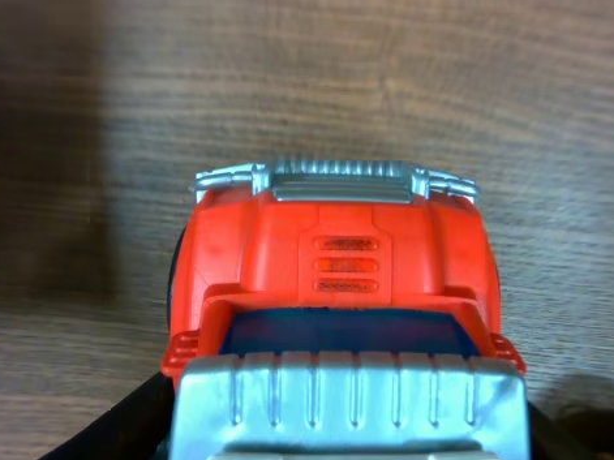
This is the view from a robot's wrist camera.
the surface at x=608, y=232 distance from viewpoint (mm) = 120
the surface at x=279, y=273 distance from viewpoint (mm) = 63
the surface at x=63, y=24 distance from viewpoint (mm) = 115
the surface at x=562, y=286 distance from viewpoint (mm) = 123
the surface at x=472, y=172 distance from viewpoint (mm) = 119
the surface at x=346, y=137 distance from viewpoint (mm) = 118
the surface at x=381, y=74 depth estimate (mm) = 115
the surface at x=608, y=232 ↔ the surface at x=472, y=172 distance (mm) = 46
